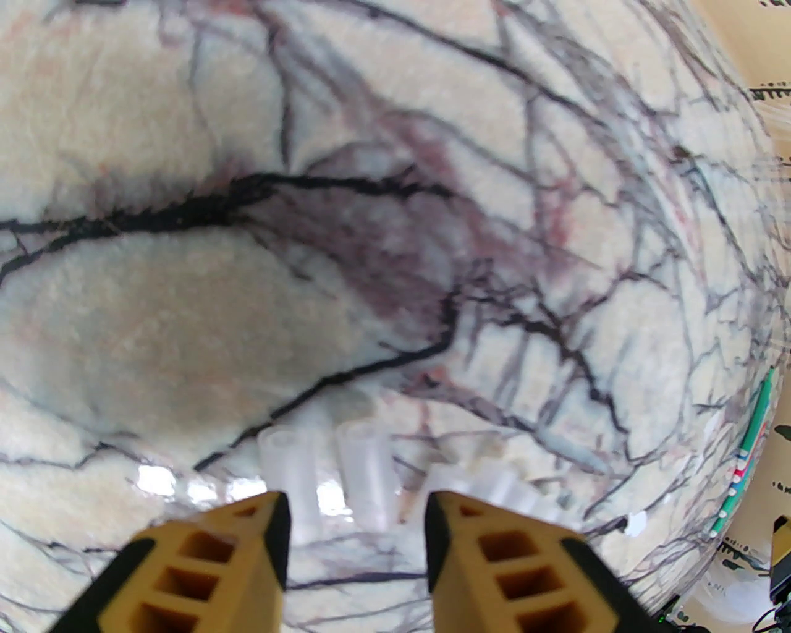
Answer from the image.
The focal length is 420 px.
Along where the gripper points, the separation between its tips and the pen cap located at column 287, row 451 is 2 centimetres.
